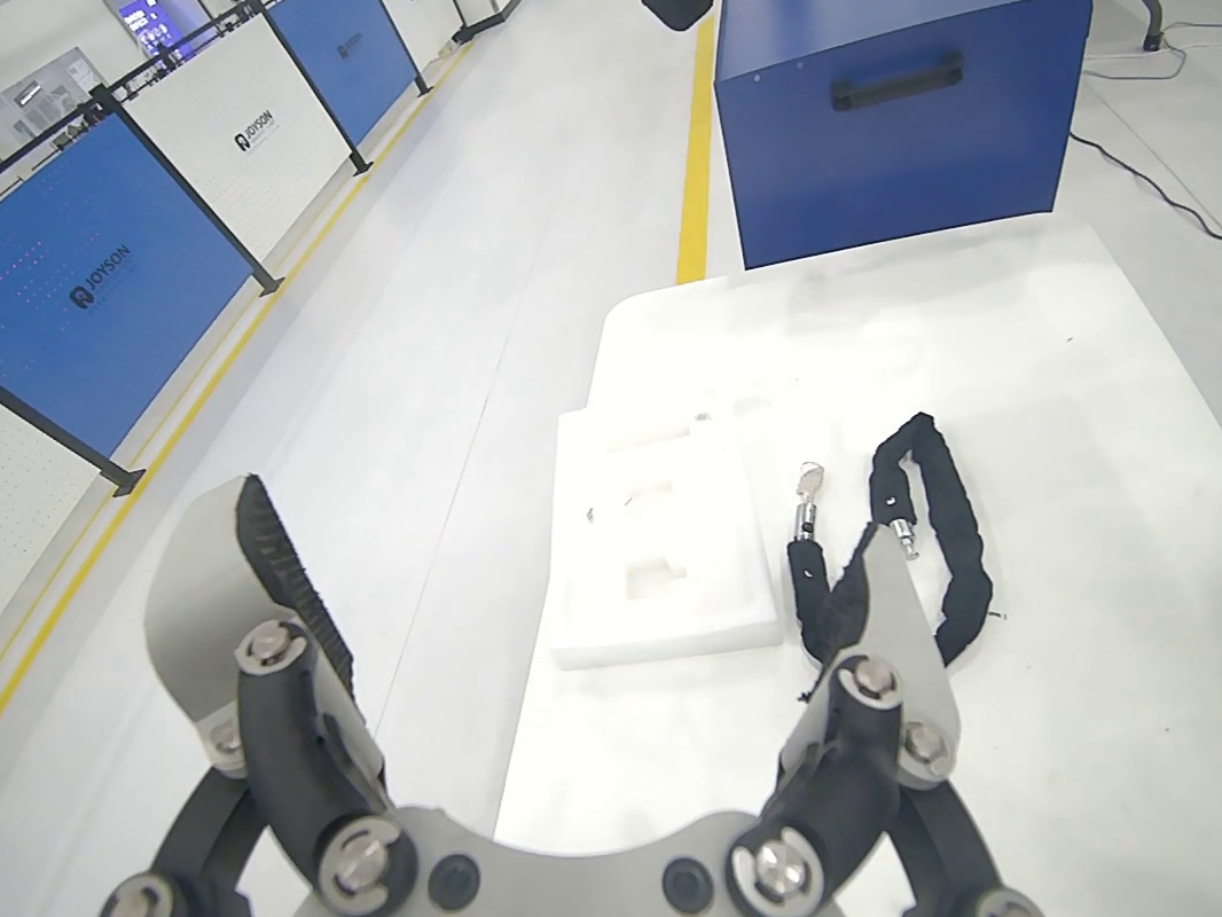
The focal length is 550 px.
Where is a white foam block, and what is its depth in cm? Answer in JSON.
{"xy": [660, 538], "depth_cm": 52.5}
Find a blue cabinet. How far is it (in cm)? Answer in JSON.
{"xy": [892, 125], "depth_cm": 64.9}
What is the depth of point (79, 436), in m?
2.552
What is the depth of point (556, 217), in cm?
246.2
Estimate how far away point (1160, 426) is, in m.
0.440
